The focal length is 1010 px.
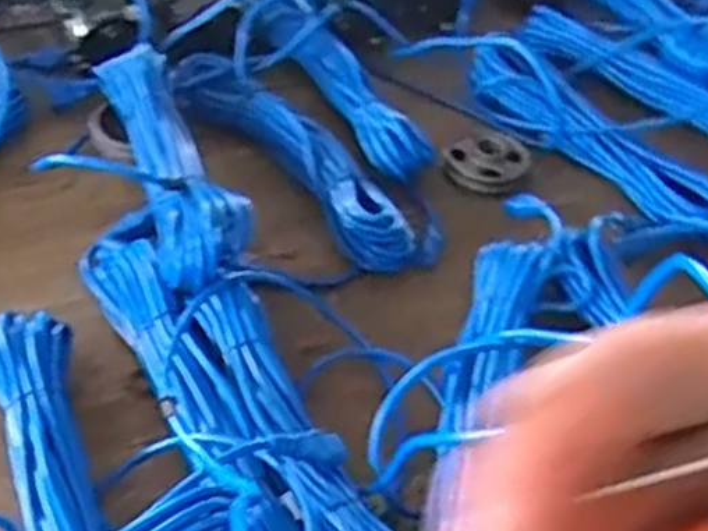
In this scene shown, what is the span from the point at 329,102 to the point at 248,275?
1.091 feet

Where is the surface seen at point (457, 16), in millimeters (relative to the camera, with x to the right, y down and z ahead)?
(126, -302, 1248)

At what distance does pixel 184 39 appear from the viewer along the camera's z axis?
112.9 cm

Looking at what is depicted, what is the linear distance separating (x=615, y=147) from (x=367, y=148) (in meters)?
0.272

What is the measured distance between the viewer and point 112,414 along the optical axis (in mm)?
805

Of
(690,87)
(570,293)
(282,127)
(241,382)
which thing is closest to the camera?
(241,382)

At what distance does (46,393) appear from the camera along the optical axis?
2.480ft

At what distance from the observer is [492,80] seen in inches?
45.74

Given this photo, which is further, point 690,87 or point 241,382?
point 690,87

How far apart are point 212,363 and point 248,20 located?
473 mm

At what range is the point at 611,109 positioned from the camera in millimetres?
1218

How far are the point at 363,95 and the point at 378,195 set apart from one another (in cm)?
17.6

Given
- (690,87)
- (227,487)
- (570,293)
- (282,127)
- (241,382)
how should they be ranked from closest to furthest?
1. (227,487)
2. (241,382)
3. (570,293)
4. (282,127)
5. (690,87)

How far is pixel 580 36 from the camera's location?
122.5 cm

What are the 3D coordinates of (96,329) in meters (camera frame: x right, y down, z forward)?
(-0.221, 0.055, 0.857)

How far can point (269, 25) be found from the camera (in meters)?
1.166

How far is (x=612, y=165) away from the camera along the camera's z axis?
1092 millimetres

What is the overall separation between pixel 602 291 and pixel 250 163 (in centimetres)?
40.4

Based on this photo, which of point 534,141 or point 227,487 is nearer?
point 227,487

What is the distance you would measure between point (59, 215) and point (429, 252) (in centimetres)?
35.2

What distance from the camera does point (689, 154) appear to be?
118.4cm

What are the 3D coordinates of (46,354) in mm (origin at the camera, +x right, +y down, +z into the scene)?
(-242, 70, 783)

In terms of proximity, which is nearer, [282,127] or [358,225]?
[358,225]
